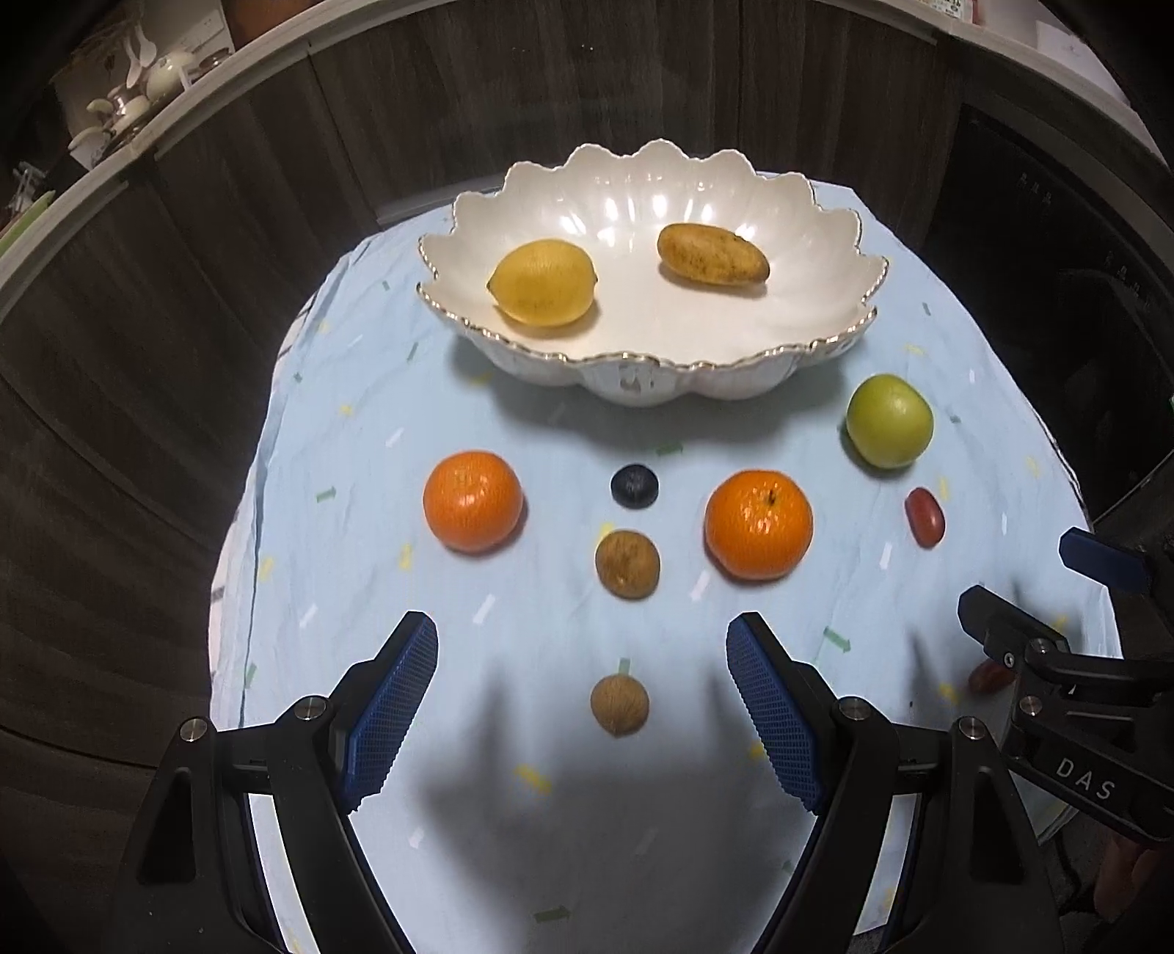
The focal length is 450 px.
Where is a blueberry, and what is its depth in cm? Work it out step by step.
Location: (633, 485)
Edges: (610, 486), (658, 486)
Span in the image = 658 - 610 = 48 px
True span ~ 2.2 cm
Distance = focal length * true span / span in the image = 450 * 2.2 / 48 = 20.6 cm
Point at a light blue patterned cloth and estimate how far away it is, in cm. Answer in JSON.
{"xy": [511, 809], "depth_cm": 14.8}
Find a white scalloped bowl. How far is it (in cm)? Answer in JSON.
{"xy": [654, 339], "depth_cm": 25.4}
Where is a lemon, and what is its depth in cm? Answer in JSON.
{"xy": [544, 282], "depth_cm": 22.8}
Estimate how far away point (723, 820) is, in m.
0.138
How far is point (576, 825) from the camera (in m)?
0.143
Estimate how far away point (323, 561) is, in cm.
21.0
